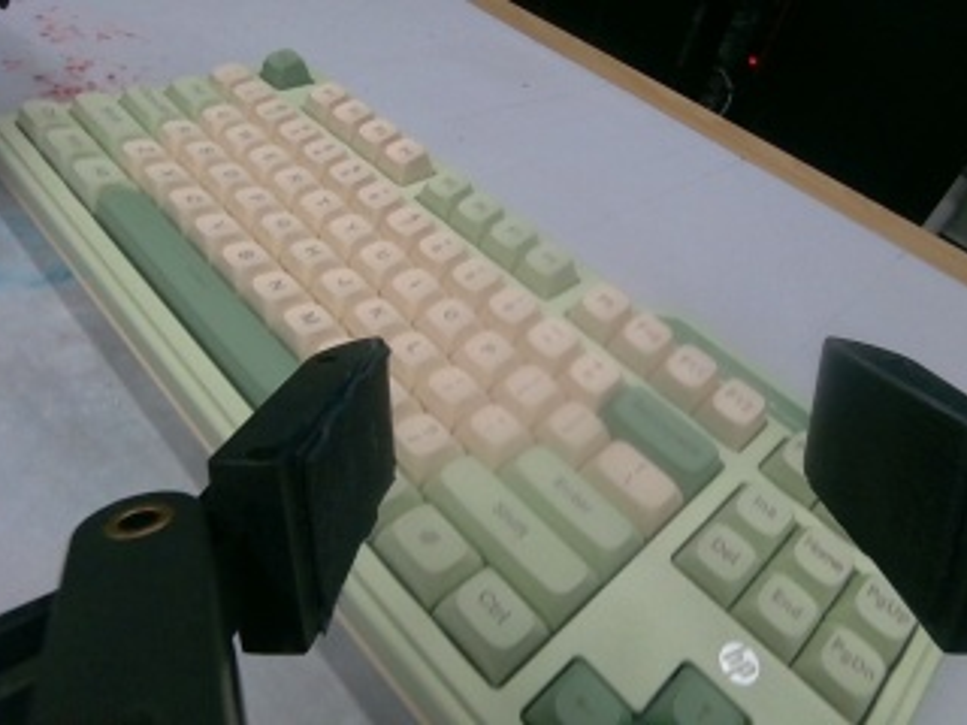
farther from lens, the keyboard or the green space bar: the green space bar
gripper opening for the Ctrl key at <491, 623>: 2.2cm
